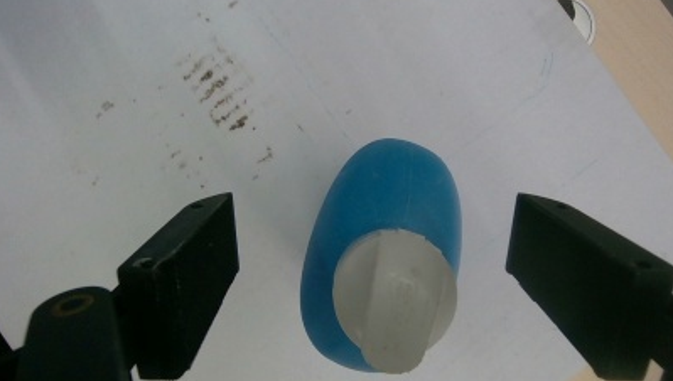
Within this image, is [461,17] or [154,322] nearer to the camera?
[154,322]

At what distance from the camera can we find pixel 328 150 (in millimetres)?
286

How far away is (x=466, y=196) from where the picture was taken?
0.938 ft

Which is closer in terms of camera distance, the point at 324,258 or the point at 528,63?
the point at 324,258

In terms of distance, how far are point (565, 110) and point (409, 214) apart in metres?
0.25

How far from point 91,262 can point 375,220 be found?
0.26 metres

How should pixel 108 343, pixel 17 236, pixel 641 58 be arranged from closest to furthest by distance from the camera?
pixel 108 343 → pixel 17 236 → pixel 641 58

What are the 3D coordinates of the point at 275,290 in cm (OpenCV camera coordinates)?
(-4.7, 7.7, 28.1)

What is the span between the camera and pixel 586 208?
28.7cm

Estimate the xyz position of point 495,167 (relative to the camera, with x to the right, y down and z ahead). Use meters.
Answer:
(0.125, -0.018, 0.287)

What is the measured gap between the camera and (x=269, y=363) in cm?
27.9

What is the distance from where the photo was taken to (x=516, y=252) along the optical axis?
101mm

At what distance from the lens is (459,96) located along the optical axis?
28.8 centimetres

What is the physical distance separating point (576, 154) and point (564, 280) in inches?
10.01

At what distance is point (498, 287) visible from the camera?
0.932 feet

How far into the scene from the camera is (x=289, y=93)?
0.940 feet

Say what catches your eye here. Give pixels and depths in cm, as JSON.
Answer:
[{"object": "bottle", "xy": [395, 201], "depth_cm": 11.7}]

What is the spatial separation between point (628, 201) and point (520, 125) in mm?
105
